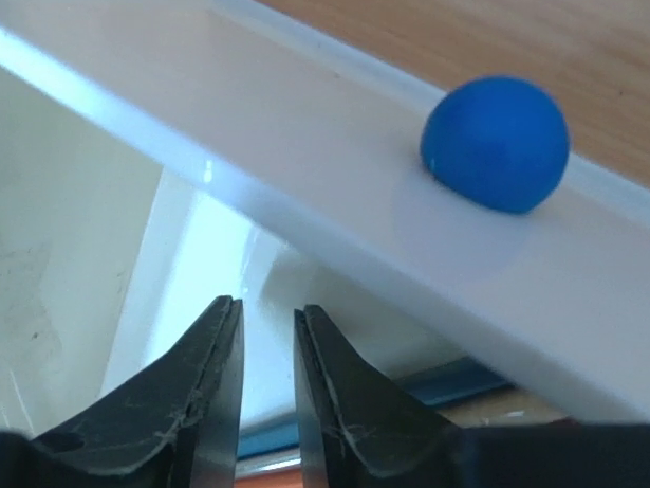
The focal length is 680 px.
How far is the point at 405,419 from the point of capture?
0.280 feet

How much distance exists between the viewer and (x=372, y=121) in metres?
0.113

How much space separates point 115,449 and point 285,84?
0.066 meters

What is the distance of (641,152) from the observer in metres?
0.120

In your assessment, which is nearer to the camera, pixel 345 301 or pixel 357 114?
pixel 357 114

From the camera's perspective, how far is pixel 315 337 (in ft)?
0.397

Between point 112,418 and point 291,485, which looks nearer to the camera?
point 112,418

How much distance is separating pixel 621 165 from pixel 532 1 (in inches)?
1.27

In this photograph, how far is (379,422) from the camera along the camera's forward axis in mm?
84

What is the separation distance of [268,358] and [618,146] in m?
0.092

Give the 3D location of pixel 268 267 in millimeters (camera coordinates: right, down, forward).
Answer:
(-14, 5, 160)

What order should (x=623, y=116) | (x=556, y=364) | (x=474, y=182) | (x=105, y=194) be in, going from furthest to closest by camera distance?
(x=105, y=194), (x=623, y=116), (x=474, y=182), (x=556, y=364)

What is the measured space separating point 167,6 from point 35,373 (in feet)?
0.328

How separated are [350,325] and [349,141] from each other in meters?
0.064

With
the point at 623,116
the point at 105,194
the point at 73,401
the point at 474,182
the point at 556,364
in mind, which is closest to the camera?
the point at 556,364

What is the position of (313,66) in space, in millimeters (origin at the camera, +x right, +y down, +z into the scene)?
(-2, -33, 128)

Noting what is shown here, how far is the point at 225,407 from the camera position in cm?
11.6

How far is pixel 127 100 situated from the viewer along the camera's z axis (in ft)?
0.272

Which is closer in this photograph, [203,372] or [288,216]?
[288,216]

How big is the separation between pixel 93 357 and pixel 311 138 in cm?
12.0

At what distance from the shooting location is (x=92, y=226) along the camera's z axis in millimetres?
156

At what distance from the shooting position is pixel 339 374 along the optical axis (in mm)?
102

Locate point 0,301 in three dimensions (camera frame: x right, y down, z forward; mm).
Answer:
(-72, 13, 145)
